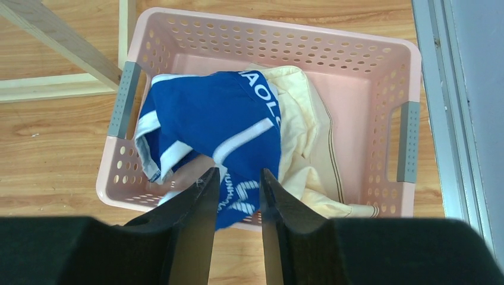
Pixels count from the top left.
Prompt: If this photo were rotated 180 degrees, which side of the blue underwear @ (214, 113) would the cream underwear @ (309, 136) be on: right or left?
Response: left

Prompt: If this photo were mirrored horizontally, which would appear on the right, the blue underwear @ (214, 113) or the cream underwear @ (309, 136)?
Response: the blue underwear

